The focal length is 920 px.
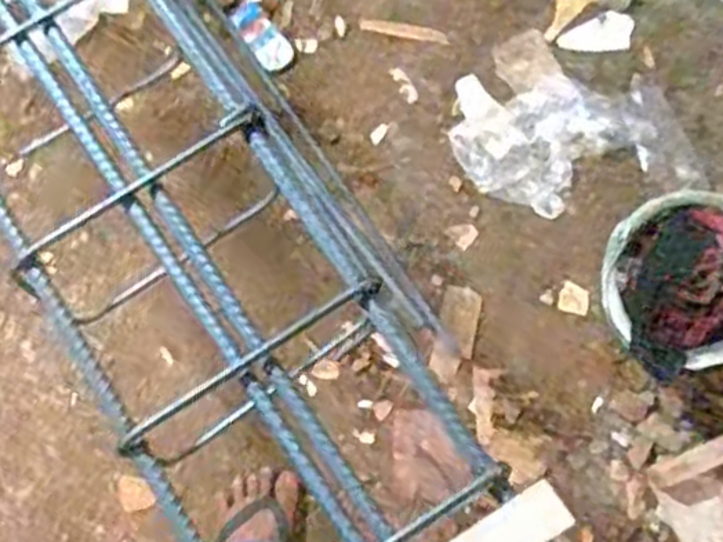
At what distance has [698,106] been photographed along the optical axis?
60.68 inches

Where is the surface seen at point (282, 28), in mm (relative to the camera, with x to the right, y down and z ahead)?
(-134, -406, 1567)

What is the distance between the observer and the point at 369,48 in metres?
1.577

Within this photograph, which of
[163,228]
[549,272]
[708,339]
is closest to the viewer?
[163,228]

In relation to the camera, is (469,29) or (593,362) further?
(469,29)

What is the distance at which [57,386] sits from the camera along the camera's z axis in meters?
1.365

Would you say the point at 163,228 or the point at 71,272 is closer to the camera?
the point at 163,228

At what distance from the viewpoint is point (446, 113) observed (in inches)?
61.02

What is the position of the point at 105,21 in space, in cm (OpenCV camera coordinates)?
(-42.1, -40.8, 152.4)

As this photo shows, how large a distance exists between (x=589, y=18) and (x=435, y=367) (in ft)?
2.195

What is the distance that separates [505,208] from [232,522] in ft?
2.163

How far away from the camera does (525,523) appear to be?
0.562 metres

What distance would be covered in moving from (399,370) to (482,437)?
16.3 centimetres

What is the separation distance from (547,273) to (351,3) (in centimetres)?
56.9

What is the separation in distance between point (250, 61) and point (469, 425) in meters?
0.691

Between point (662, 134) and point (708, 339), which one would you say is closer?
point (708, 339)

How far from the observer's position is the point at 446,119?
154.6 centimetres

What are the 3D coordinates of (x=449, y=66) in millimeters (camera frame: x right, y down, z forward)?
(146, -342, 1576)

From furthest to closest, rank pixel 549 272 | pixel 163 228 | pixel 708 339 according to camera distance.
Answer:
1. pixel 549 272
2. pixel 708 339
3. pixel 163 228

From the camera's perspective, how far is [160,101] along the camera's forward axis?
1.480 m

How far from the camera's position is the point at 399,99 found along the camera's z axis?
1.550 metres

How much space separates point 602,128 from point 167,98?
703 millimetres

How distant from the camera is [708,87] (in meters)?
1.557
